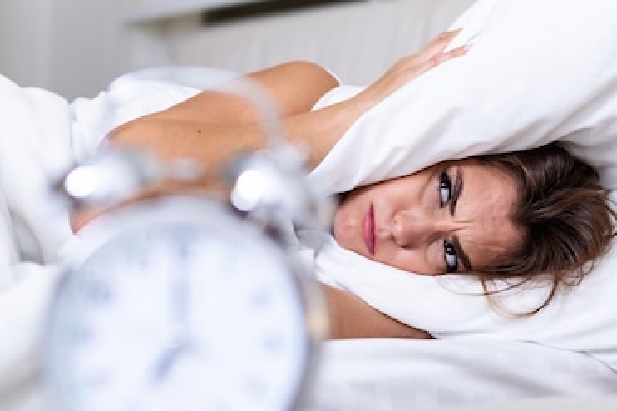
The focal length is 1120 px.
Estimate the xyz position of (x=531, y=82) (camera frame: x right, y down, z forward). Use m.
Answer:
(0.26, -0.15, 1.32)

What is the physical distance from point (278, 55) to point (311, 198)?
2225mm

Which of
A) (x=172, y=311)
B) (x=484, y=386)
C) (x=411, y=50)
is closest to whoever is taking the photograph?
(x=172, y=311)

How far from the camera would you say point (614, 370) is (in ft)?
4.35

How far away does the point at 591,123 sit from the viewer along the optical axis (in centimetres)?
136

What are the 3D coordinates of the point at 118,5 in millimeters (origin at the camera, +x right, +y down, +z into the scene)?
(-638, -672, 3778)

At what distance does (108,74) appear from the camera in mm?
3762

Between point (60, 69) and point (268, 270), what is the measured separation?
326 centimetres

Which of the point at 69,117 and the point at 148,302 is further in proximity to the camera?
the point at 69,117

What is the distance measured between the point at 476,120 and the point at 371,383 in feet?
1.48

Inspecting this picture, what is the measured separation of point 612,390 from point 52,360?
90cm

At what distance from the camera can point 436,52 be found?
4.89ft

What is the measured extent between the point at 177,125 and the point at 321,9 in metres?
1.73

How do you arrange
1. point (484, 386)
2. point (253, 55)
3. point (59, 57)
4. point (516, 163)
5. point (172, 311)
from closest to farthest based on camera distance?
point (172, 311) < point (484, 386) < point (516, 163) < point (253, 55) < point (59, 57)

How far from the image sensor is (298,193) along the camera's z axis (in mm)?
594

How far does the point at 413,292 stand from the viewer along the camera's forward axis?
134cm

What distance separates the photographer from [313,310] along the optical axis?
568 millimetres

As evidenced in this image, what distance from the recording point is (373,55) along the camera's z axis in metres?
2.46

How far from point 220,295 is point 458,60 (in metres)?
0.85

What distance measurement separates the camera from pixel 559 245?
4.39ft

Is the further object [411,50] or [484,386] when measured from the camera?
[411,50]

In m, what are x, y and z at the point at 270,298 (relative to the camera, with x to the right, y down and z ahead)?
(-0.02, 0.05, 0.58)

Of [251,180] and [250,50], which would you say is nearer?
[251,180]
